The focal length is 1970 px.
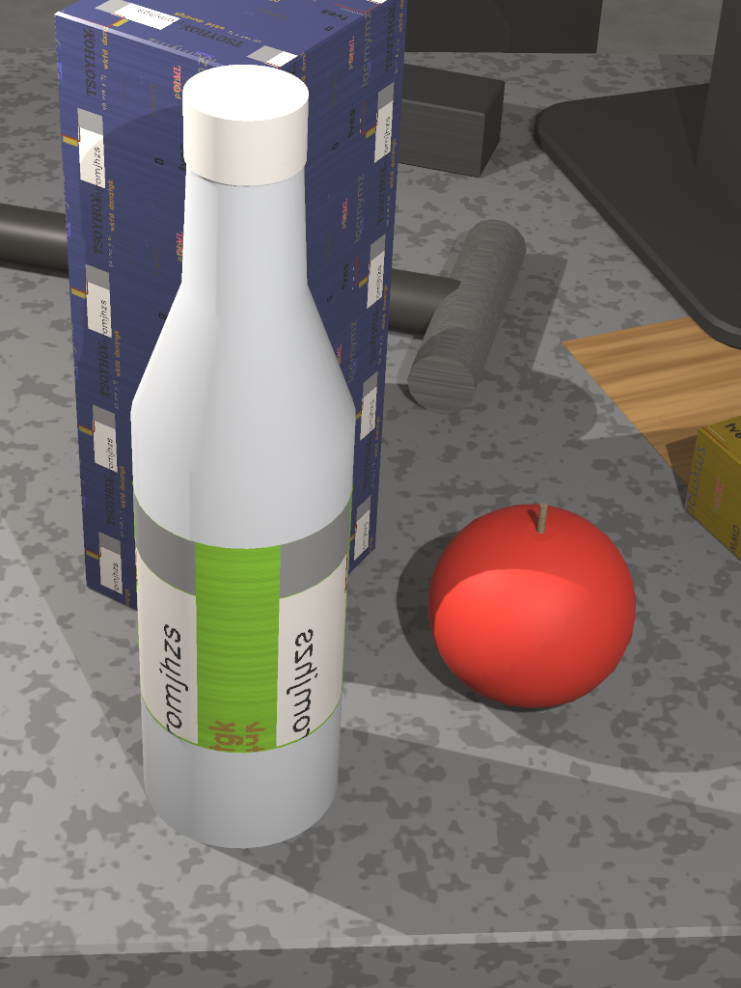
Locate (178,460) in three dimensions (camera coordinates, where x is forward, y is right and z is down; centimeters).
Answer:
(50.6, -4.9, -0.9)

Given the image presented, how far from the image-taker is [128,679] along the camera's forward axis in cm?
64.3

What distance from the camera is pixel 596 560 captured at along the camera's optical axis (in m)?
0.613

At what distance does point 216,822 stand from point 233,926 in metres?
0.033

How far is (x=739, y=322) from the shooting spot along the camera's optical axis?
814mm

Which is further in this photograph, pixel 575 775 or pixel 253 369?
pixel 575 775

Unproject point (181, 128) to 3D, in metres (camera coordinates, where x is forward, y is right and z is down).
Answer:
(0.547, -0.052, -0.101)

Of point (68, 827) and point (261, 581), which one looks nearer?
point (261, 581)

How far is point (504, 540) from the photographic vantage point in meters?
0.613

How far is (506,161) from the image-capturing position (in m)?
0.938

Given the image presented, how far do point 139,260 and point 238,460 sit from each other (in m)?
0.106

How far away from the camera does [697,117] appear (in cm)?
96.1

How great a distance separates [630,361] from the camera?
31.70 inches

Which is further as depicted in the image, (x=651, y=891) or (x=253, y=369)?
(x=651, y=891)

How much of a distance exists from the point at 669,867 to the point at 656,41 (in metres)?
2.303

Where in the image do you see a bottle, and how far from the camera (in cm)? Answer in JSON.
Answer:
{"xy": [242, 488], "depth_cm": 50.5}

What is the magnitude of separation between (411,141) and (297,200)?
0.453 m

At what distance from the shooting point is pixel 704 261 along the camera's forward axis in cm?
85.1
